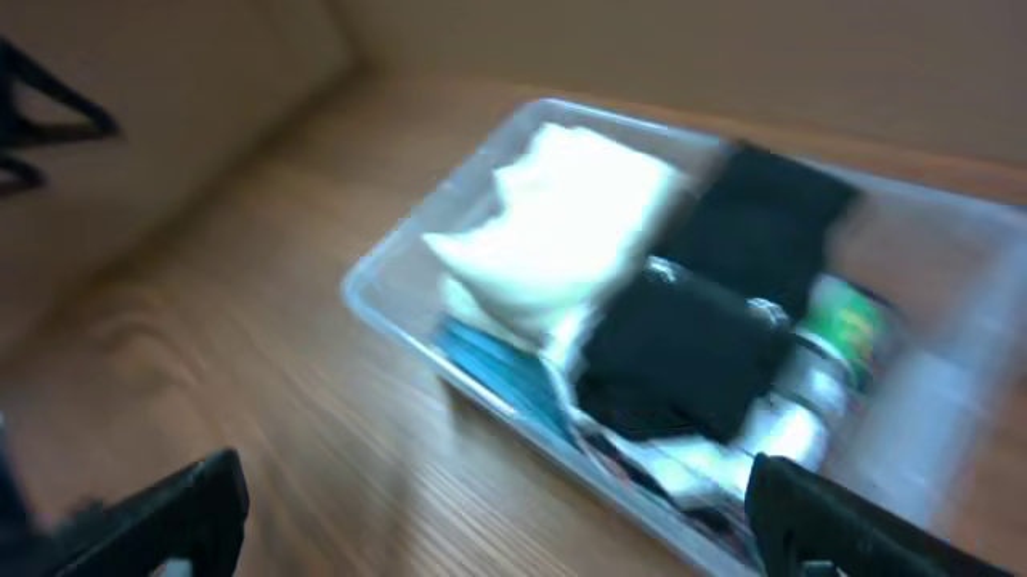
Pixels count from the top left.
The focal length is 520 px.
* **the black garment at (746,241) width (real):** 84 millimeters
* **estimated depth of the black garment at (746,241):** 331 millimeters
